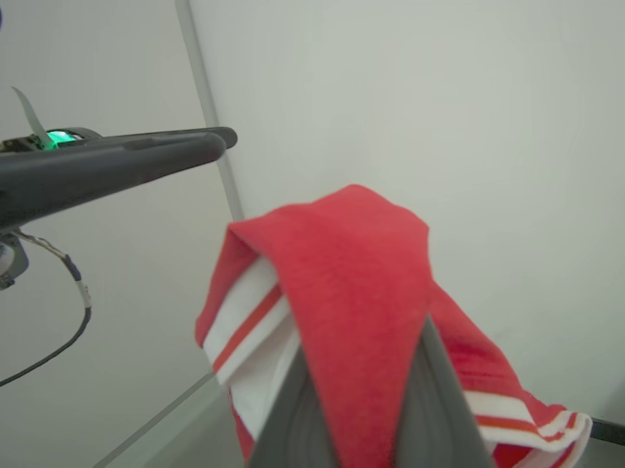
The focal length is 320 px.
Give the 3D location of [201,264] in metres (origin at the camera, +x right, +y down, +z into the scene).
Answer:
(-0.244, 0.067, 0.755)

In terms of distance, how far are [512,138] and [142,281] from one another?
0.689m

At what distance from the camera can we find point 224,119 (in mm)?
753

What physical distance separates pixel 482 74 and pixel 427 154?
136 millimetres

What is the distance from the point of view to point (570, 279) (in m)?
0.433

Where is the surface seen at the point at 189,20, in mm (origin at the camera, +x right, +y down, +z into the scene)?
(-253, -443, 688)

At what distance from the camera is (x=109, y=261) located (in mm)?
616

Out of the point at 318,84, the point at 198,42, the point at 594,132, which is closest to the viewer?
the point at 594,132

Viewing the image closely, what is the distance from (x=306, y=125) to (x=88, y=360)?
0.571 meters

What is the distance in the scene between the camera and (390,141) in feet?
1.757

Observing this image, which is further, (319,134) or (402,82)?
(319,134)

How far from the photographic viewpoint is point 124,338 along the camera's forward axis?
63.9 cm

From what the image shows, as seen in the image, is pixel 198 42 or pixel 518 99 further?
pixel 198 42

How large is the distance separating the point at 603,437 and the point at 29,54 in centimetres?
111.5

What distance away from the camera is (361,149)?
575 mm

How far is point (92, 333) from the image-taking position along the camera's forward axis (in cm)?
60.0

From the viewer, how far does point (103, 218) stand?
1.993 feet

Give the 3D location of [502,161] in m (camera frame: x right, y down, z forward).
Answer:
(0.277, -0.106, 0.438)

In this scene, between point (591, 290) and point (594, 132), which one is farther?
point (591, 290)

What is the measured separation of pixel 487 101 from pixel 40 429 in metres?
0.850

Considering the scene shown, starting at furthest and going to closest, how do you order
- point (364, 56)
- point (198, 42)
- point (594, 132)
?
point (198, 42) → point (364, 56) → point (594, 132)

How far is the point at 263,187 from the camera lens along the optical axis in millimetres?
758

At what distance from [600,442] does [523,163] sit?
50.7cm
